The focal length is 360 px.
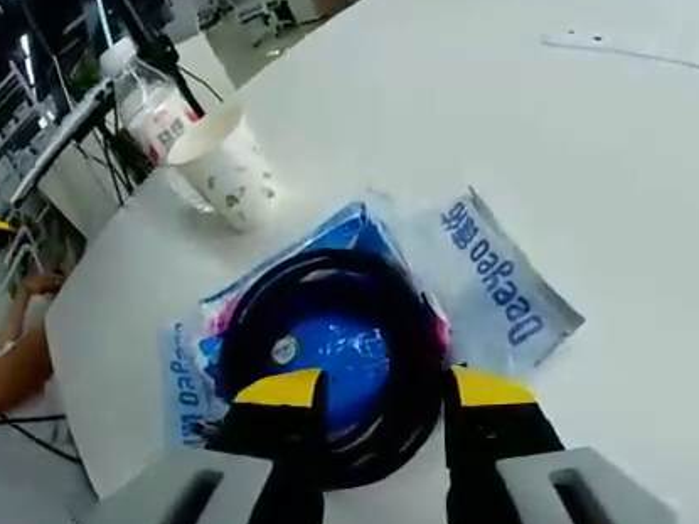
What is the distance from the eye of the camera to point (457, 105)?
0.271m

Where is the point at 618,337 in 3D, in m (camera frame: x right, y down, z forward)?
(0.122, 0.040, 0.127)

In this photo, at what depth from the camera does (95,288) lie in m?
0.337

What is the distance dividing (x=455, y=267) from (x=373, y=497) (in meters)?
0.120

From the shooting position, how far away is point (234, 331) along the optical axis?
17.3 centimetres

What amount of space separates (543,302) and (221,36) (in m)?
5.028

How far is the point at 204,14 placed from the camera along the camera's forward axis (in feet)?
12.286

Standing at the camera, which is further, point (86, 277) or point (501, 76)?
point (86, 277)

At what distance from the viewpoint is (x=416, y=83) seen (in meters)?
0.316

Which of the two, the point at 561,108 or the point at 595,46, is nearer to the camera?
the point at 561,108

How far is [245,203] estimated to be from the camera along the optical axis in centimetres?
24.8

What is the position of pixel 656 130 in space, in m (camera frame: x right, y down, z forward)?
(0.221, -0.086, 0.172)

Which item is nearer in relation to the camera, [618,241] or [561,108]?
[618,241]

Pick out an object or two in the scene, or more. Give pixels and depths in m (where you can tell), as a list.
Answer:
- cup [229,169]: 0.223 m
- cable [325,282]
- packet [501,275]: 0.149 m
- strip [654,53]: 0.211 m

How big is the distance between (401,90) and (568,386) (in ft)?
0.981

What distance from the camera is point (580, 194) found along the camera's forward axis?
17.7cm

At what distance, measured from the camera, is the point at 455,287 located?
16.6 centimetres

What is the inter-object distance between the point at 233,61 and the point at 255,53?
12.35 inches
